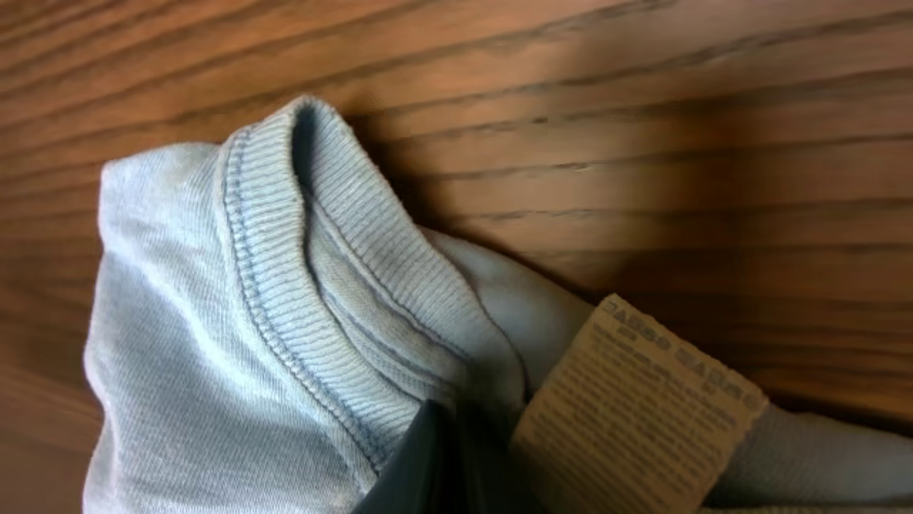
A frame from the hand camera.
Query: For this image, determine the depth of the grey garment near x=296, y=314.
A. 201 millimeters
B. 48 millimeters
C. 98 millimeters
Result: C
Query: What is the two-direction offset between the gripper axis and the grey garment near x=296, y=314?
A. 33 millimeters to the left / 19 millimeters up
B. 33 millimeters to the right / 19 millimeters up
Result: A
